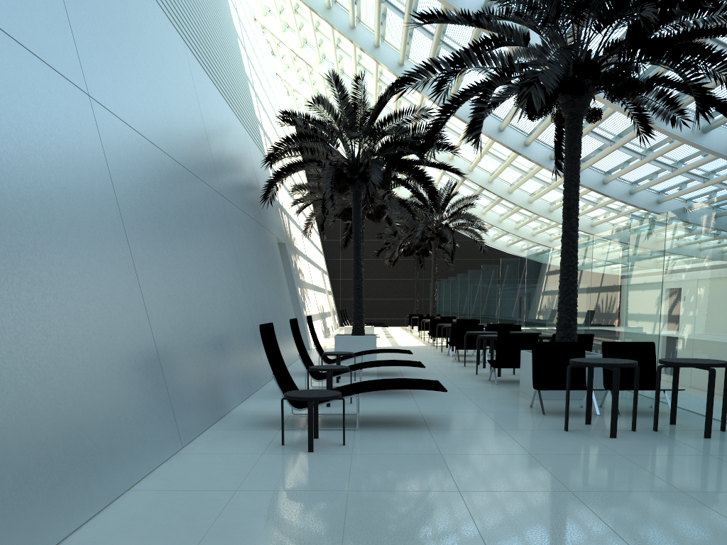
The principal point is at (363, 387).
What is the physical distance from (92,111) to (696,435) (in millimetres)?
6707

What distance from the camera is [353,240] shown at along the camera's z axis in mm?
14879

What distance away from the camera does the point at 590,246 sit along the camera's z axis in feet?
37.6

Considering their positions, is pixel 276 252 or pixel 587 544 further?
pixel 276 252

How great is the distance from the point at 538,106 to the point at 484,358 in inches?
260

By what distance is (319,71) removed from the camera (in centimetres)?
2564

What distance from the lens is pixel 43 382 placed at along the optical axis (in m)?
3.76

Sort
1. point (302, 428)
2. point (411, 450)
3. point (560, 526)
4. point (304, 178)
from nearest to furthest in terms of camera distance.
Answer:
point (560, 526) < point (411, 450) < point (302, 428) < point (304, 178)

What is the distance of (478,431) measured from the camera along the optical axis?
674cm

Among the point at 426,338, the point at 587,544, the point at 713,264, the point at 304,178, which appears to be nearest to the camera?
the point at 587,544

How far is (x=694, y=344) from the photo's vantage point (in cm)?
789

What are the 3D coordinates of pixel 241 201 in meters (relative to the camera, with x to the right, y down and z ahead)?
(-2.44, -3.74, 12.40)

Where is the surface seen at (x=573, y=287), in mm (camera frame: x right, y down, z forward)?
(3130, -1502, 9236)

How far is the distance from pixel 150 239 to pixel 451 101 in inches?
229

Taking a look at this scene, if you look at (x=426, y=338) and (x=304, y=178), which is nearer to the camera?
(x=426, y=338)

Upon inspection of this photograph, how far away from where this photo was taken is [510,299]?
56.5ft

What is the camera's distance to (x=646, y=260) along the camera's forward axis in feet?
28.6

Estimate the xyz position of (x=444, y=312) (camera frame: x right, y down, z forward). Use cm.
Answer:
(412, -380, 3136)

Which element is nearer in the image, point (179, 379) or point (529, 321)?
point (179, 379)

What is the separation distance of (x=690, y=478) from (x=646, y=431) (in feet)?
6.21

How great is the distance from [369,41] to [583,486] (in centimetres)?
1922

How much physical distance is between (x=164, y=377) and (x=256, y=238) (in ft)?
26.4

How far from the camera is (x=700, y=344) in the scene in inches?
306
